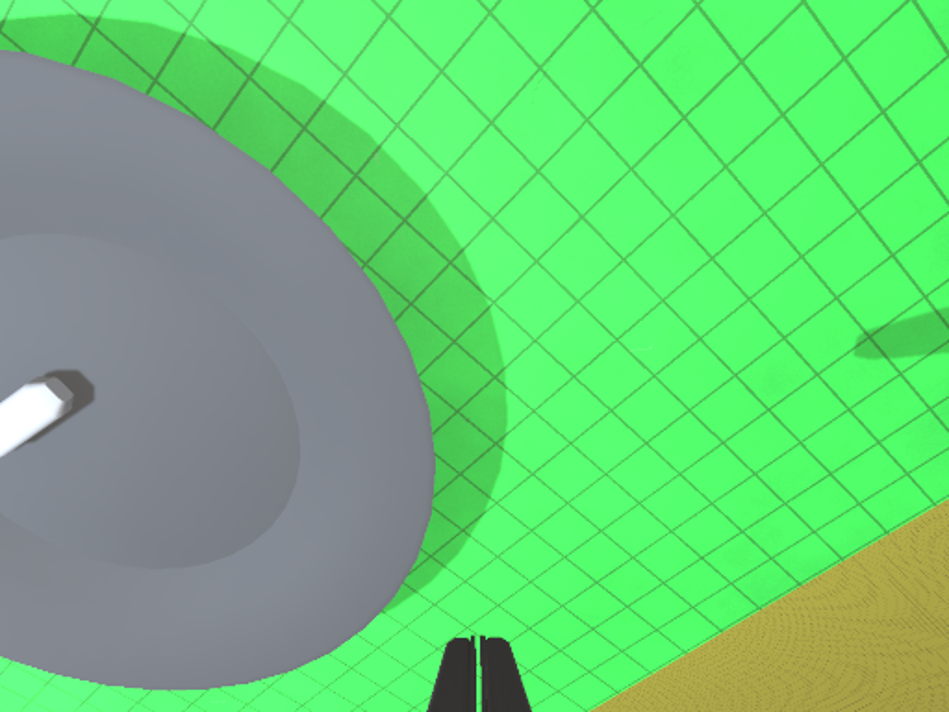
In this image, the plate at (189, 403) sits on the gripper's left.
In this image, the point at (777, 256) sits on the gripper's right.
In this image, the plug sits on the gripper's left.
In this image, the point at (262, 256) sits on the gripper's left.
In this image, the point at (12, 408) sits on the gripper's left.
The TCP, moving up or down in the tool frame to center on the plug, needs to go 0.9cm up.
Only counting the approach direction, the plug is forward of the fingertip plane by 10.0cm.
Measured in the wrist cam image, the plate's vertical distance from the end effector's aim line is 0.8cm up.
